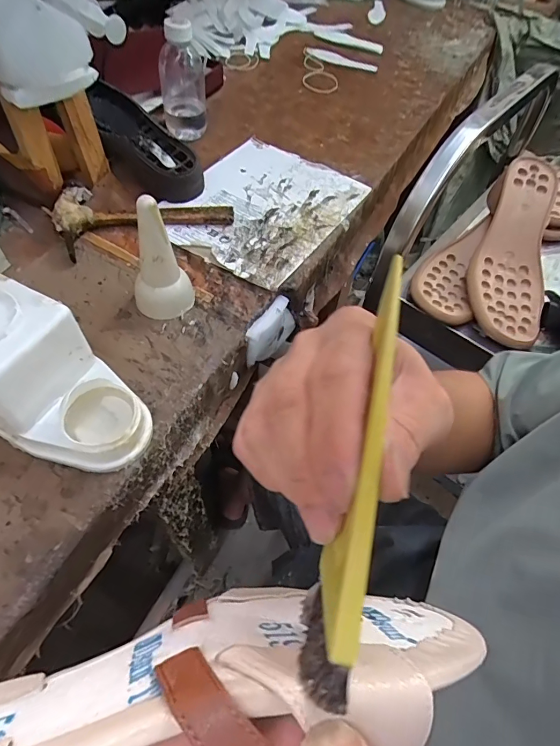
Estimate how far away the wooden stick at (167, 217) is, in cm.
59.3
